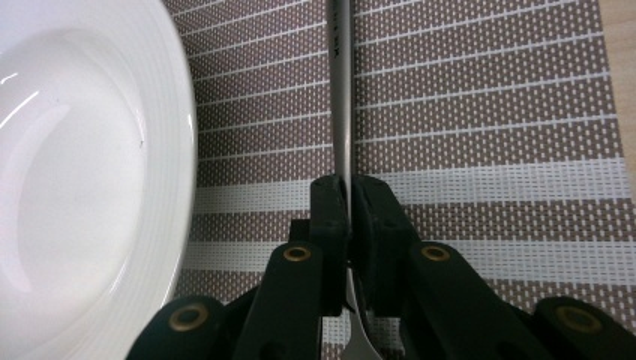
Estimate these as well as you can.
<question>Nearer to camera: the utensil at <342, 113>, or pixel <129, 110>? Reply in plain English.</question>
<answer>The utensil at <342, 113> is closer to the camera.</answer>
<question>Estimate how far from the lens the striped woven placemat at <486, 113> is. Give it in centimetres. Roughly is fine. Reply in plain English.</question>
<answer>Roughly 10 centimetres.</answer>
<question>Pixel <333, 137> nearer to the lens than the glossy white plate at <90, 186>?</question>
<answer>yep</answer>
<question>How far off is pixel <302, 158> from whoever took this picture (centimetres)? Roughly is fine. Reply in plain English.</question>
<answer>The camera is 12 centimetres from pixel <302, 158>.</answer>
